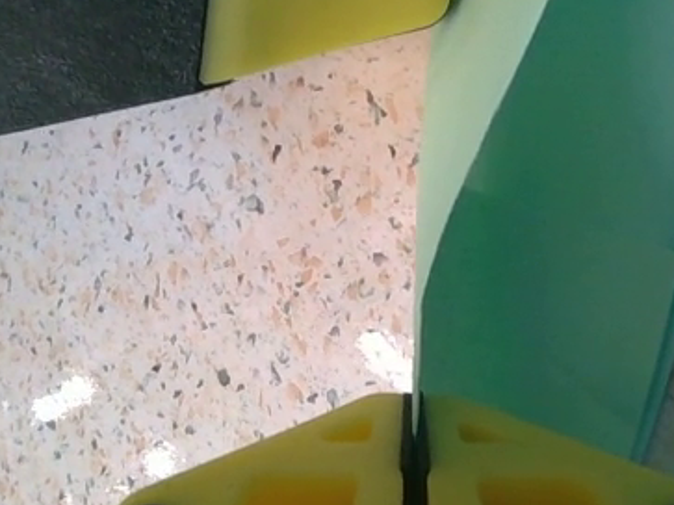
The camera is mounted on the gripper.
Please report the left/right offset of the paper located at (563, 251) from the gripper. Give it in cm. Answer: 2.2 to the right
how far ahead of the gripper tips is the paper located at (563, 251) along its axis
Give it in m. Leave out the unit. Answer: 0.022
